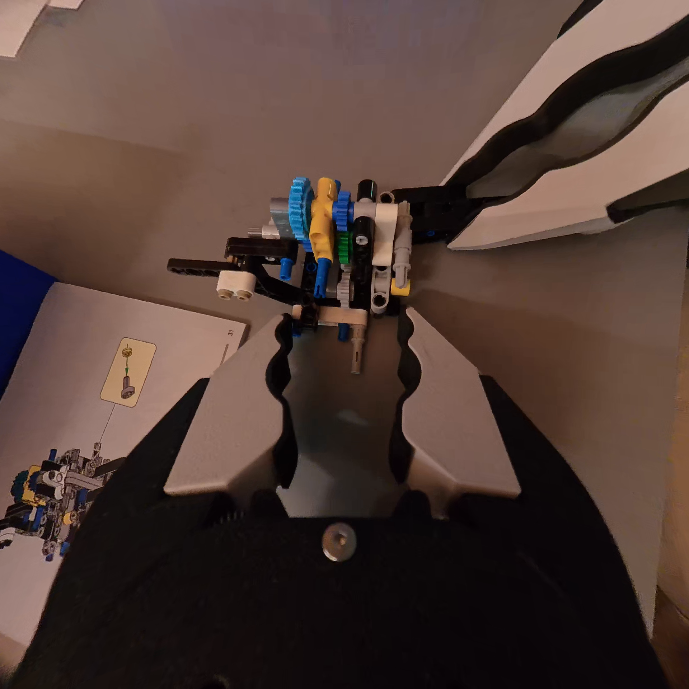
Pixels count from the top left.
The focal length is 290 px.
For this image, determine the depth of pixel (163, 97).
20.5 centimeters

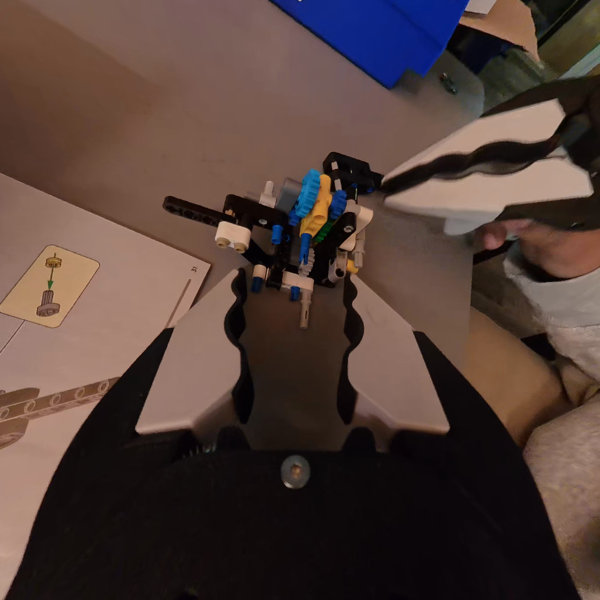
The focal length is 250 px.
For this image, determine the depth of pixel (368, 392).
7.1 centimeters

